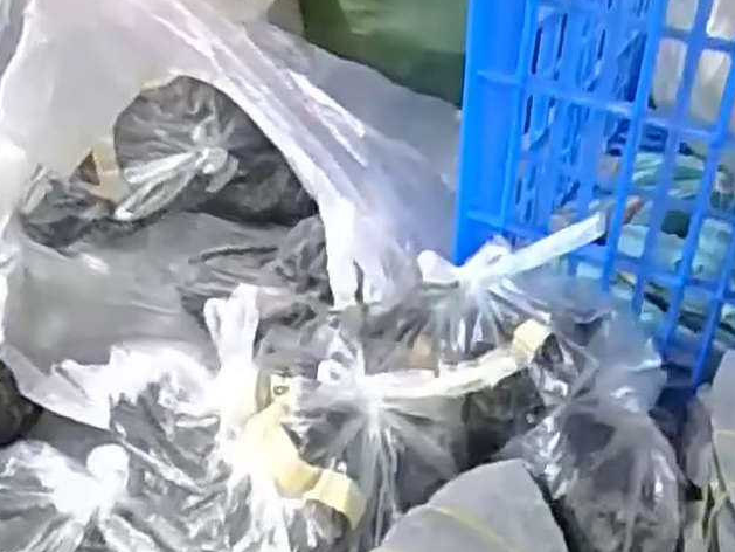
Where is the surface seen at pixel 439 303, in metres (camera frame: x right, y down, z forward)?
(0.056, 0.020, 0.714)

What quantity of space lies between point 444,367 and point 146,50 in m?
0.305

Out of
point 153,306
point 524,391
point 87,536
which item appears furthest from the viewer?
point 153,306

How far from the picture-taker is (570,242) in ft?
2.197

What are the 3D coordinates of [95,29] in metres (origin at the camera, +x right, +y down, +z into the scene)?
(-0.189, -0.173, 0.674)

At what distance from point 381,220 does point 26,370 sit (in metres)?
0.276

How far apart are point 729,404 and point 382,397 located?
9.10 inches

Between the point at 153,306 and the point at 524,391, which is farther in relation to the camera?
the point at 153,306

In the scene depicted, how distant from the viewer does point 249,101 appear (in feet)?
2.221

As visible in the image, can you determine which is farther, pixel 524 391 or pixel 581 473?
pixel 524 391

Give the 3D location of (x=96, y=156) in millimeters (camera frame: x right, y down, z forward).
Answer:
(-241, -109, 873)

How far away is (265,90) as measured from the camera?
702mm

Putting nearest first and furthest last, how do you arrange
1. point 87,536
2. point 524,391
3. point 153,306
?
point 87,536 < point 524,391 < point 153,306

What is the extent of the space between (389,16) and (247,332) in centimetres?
51.6

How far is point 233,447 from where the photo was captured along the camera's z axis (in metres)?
0.646

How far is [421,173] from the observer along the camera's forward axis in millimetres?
800

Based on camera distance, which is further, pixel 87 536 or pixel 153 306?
pixel 153 306

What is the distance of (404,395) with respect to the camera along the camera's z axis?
0.645 meters

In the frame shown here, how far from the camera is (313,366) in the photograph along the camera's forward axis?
2.119 ft

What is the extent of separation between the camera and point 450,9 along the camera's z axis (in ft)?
3.345

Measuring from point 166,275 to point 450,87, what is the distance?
1.183ft

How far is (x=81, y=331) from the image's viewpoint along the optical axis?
82.1 centimetres

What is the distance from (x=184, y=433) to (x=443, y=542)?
0.200 metres
